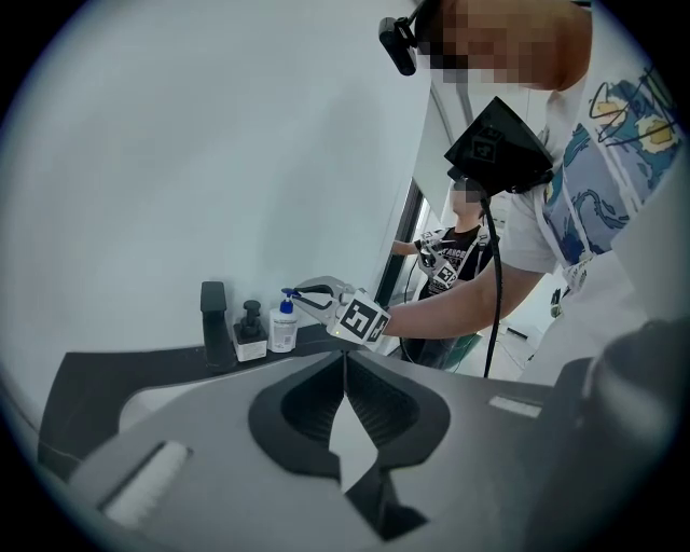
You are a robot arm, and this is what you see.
Input: what is distance of point (349, 412) to the camera
Round it.
Output: about 30 cm
Input: What's the as-the-crow-flies distance from the dark pump bottle seen at (249, 336) to the white bottle seen at (284, 330)? Round it.
Output: about 8 cm
Input: Where along the depth axis is the white bottle seen at (284, 330), counting from the camera? Round it.
Output: about 36 cm
Input: What's the camera's distance to the dark pump bottle seen at (249, 336)? Round it.
Output: about 31 cm
Input: delta depth point (289, 320) vs point (295, 383)? Round it.
Output: about 30 cm
